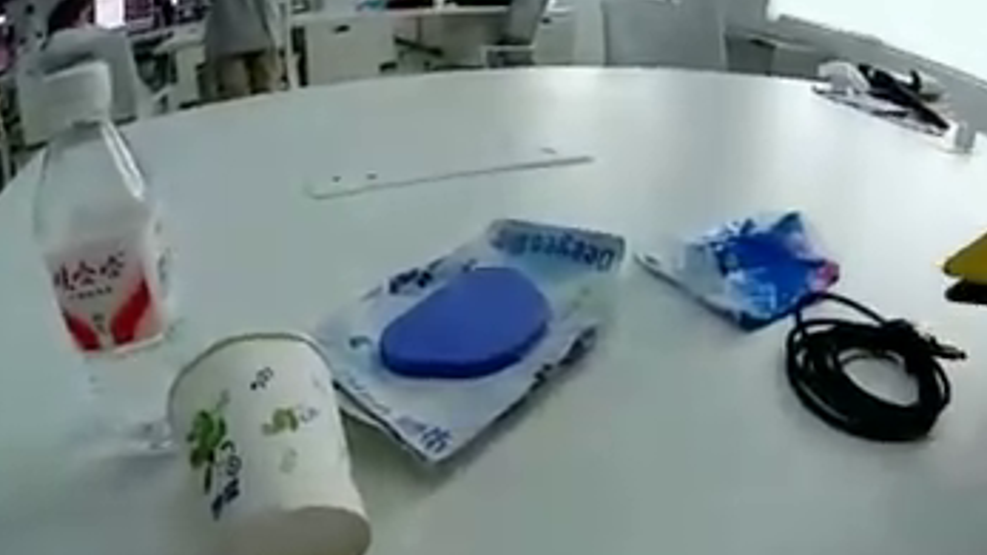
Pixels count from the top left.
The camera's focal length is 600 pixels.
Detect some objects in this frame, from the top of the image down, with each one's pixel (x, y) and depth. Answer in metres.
1. clear plastic bottle: [100, 234], 0.181 m
2. blue and white packet: [755, 271], 0.408 m
3. blue oval object: [482, 323], 0.329 m
4. coiled black cable: [817, 354], 0.324 m
5. blue and white packet: [436, 422], 0.265 m

